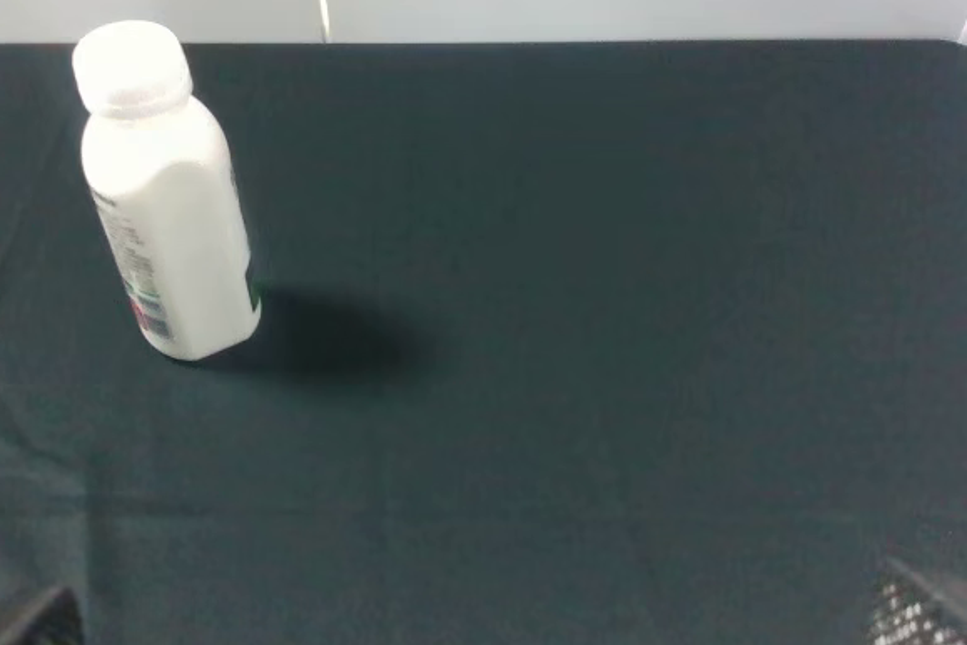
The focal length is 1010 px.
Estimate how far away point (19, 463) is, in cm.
44.3
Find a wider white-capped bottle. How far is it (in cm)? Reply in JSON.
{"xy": [156, 149], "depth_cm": 39.7}
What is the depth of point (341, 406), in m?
0.466
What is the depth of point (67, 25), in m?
0.690
